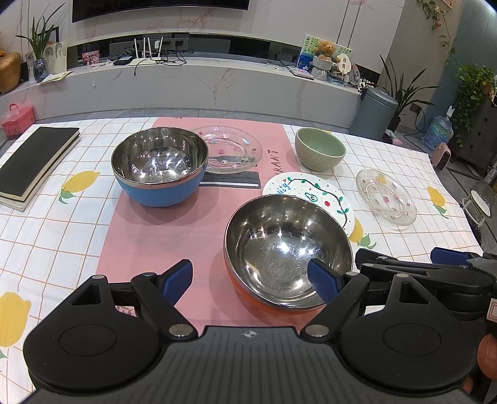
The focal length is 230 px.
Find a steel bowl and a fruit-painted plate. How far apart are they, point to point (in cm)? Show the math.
Steel bowl: at (159, 166), depth ≈ 28.8 cm
Fruit-painted plate: at (304, 185), depth ≈ 36.7 cm
Gap in the image plane ≈ 20.9 cm
Depth gap = 36.7 - 28.8 = 7.9 cm
Straight-line distance = √(gap in the image plane² + depth gap²) = √(20.9² + 7.9²) = 22.3 cm
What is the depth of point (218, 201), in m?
0.32
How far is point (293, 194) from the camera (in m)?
0.35
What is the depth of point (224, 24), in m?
1.16
